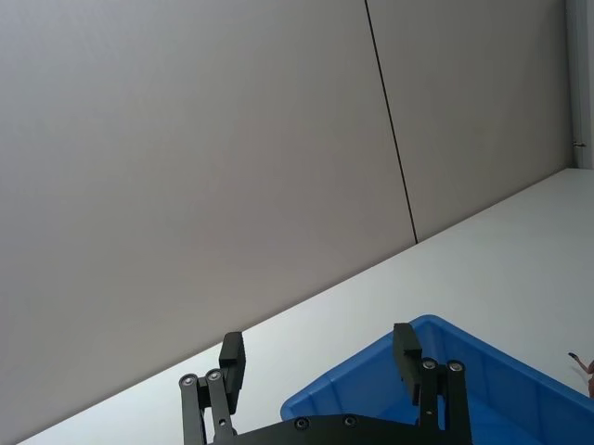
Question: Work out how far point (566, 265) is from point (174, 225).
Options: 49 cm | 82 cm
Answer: 49 cm

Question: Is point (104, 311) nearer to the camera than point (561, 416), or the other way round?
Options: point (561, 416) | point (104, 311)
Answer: point (561, 416)

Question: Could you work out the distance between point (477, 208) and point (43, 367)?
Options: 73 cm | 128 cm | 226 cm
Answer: 73 cm

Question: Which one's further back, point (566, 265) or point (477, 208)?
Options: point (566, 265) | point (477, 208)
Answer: point (477, 208)

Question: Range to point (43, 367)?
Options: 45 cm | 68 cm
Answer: 45 cm

